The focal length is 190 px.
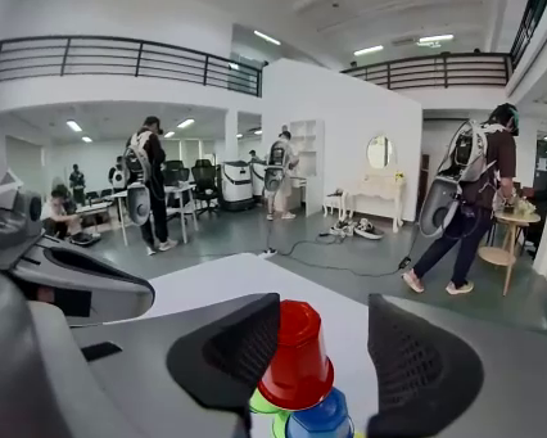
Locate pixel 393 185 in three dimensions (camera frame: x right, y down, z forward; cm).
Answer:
(182.9, -49.9, 257.4)

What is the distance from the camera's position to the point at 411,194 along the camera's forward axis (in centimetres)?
267.2

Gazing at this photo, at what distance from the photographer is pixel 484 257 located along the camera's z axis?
1.150m

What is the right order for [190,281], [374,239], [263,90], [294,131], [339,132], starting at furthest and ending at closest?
1. [263,90]
2. [294,131]
3. [339,132]
4. [374,239]
5. [190,281]

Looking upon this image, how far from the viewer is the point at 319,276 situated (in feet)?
6.172

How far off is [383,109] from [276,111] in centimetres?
264.5

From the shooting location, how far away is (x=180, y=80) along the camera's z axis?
3.692 metres

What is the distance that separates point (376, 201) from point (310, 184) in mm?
1336

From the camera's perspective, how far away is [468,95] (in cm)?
230.3

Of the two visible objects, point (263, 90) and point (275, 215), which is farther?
point (263, 90)

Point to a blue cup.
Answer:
[319,429]

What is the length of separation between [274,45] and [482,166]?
23.983 ft

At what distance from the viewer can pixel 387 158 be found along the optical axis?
112.33 inches

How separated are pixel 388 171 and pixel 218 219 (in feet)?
10.971

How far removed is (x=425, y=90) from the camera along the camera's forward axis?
2962 mm

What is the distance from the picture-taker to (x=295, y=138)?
4001 millimetres

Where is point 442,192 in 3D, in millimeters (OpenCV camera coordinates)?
(1247, -182, 1092)

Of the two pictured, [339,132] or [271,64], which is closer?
[339,132]
